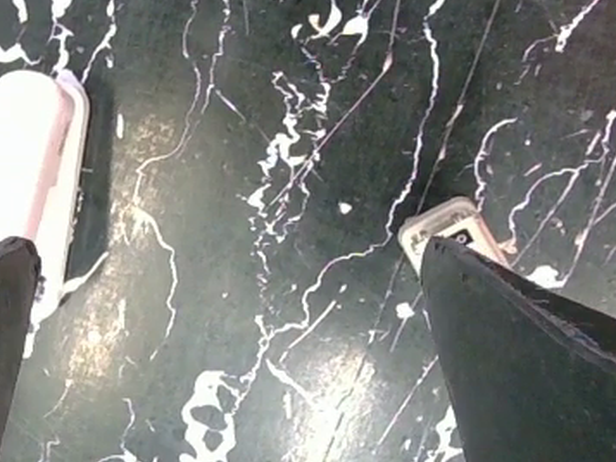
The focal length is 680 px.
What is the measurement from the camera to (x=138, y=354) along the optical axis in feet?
0.98

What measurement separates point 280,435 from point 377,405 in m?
0.04

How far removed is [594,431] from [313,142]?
206mm

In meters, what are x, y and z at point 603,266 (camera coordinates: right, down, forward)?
(0.115, 0.013, 0.279)

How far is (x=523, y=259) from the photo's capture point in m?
0.28

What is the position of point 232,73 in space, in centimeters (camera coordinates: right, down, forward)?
(-3.2, -6.6, 27.7)

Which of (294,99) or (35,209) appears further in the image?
(294,99)

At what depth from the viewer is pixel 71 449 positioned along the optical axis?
0.31 metres

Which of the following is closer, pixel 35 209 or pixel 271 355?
pixel 35 209

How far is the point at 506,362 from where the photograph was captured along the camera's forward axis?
11.0 cm

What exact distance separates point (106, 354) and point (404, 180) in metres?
0.15

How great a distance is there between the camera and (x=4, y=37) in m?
0.28

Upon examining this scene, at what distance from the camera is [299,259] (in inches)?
11.32

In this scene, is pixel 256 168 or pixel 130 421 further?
pixel 130 421

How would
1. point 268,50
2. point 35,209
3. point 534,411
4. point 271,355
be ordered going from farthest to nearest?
1. point 271,355
2. point 268,50
3. point 35,209
4. point 534,411

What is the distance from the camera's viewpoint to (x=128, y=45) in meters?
0.28

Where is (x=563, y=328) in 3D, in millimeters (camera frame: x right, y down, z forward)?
(35, 13, 98)

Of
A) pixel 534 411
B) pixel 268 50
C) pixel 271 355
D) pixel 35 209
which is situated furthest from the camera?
pixel 271 355

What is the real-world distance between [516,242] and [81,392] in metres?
0.20

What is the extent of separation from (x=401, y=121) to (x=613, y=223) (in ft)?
0.30

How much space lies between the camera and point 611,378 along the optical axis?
3.20 inches

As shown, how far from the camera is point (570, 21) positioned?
26.5cm

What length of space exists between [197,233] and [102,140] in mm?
58
